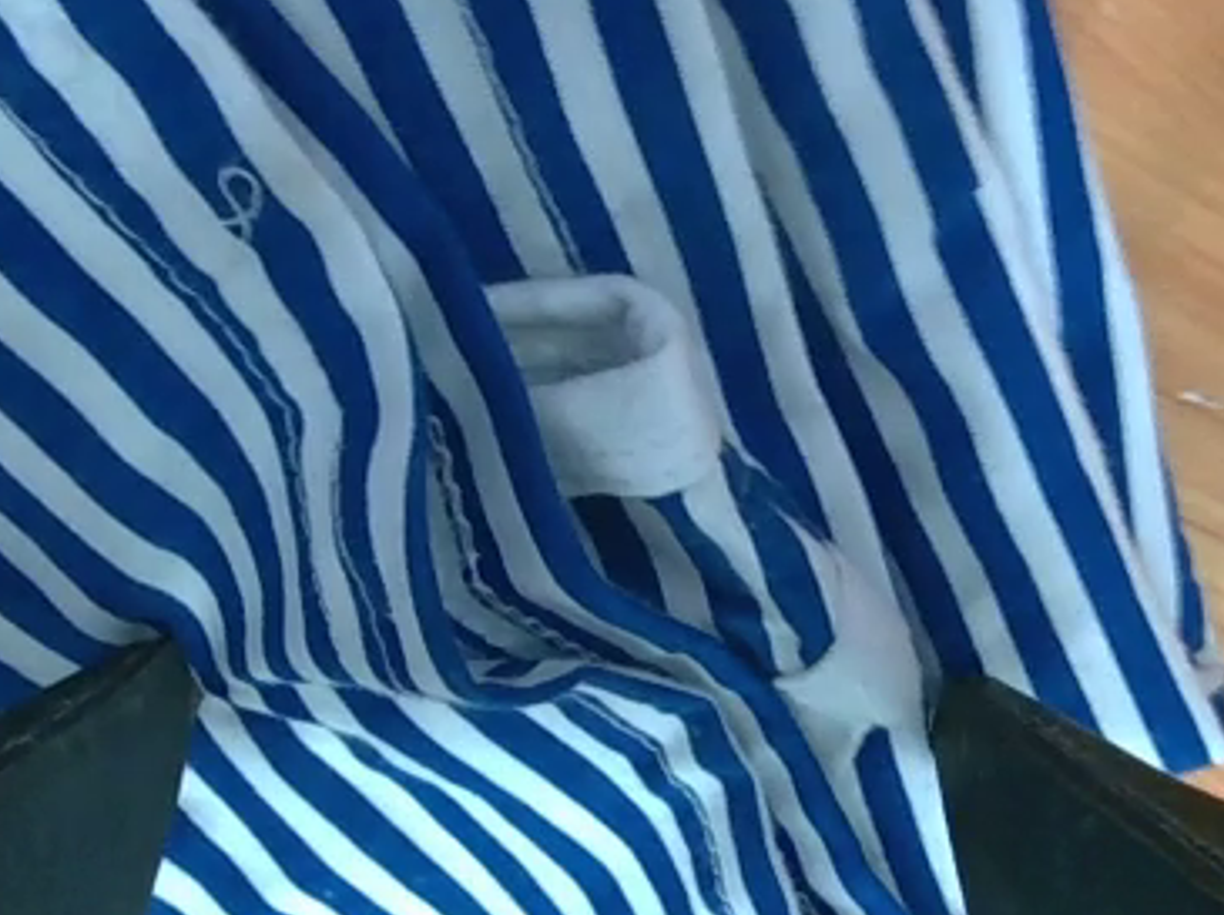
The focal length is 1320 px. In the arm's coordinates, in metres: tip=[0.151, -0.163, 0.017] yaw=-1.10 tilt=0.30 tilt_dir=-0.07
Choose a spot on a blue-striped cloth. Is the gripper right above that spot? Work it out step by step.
Blue-striped cloth: at (142, 216)
Going straight down, the gripper lands at: (554, 690)
Error right in the image ≈ -0.037 m
Error up in the image ≈ 0.058 m
Image right, in the arm's axes = (cos(yaw), sin(yaw)) = (cos(-1.10), sin(-1.10)) = (0.454, -0.891)
Image up, in the arm's axes = (-sin(yaw), cos(yaw)) = (0.891, 0.454)
Move = error right · image right + error up · image up = -0.037 · (0.454, -0.891) + 0.058 · (0.891, 0.454) = (0.035, 0.059) m
New position = tip + move = (0.151, -0.163) + (0.035, 0.059) = (0.186, -0.104) m
Length of the move = √(0.035² + 0.059²) = 0.069 m
Lined up (within 0.02 m)? 0.069 ≥ 0.02, so no
